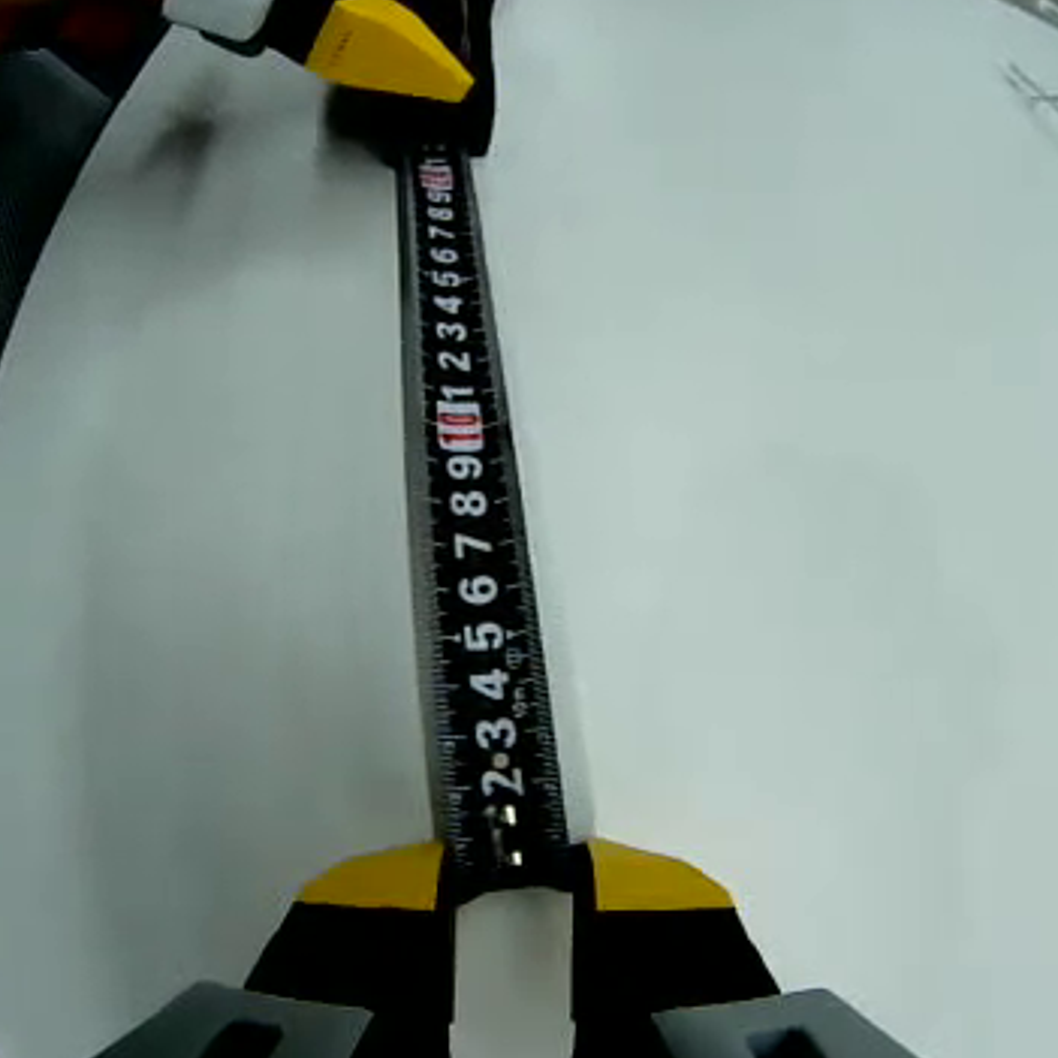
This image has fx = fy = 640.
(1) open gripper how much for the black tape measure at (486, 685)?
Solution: I'd estimate 21 millimeters.
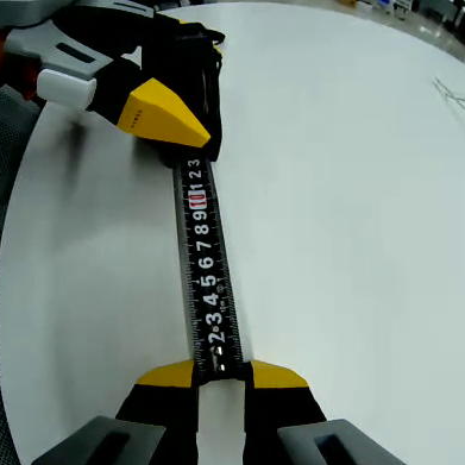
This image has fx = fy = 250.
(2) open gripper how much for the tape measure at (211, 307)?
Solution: I'd estimate 23 millimeters.
